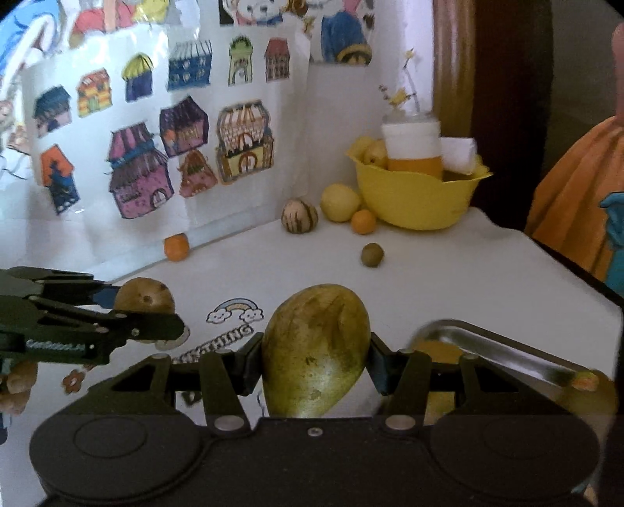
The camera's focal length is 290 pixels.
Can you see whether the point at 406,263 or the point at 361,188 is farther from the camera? The point at 361,188
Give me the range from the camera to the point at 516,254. 0.352 metres
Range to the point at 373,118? 0.447 metres
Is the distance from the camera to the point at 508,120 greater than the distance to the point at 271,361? Yes
